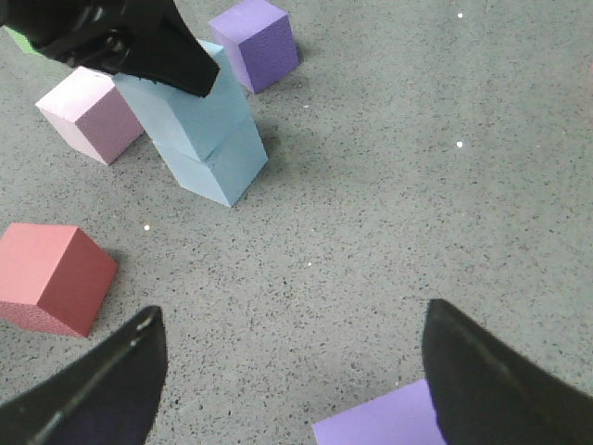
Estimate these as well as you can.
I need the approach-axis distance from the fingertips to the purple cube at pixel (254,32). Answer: Still 0.363 m.
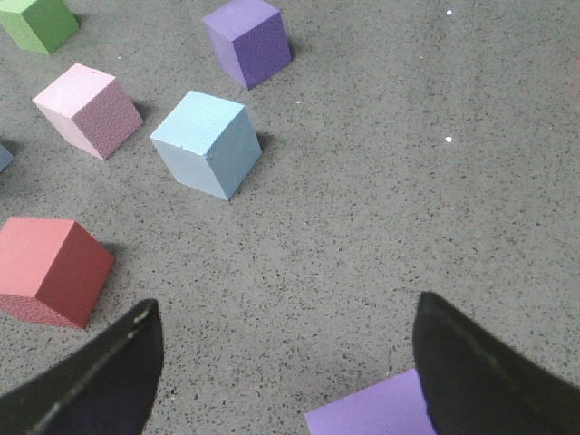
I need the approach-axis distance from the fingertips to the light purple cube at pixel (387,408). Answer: Still 0.074 m.
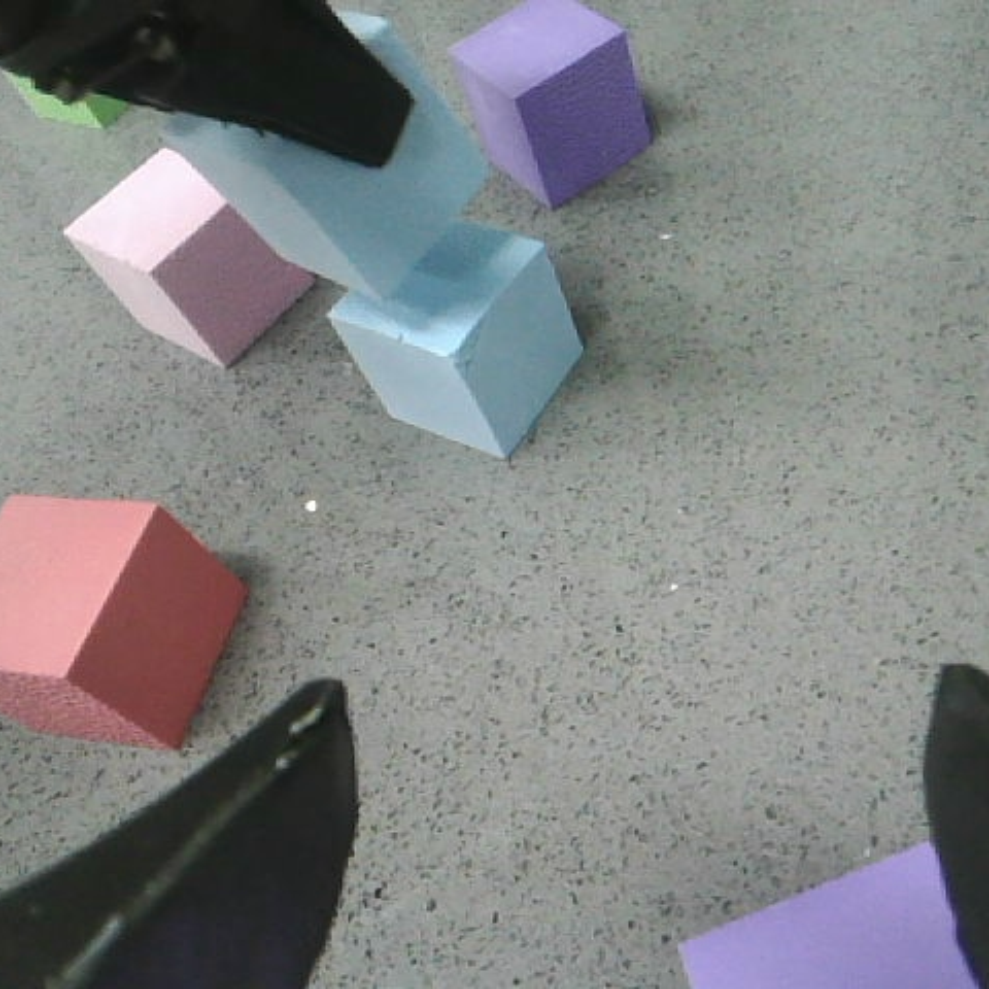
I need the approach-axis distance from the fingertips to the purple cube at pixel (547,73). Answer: Still 0.363 m.
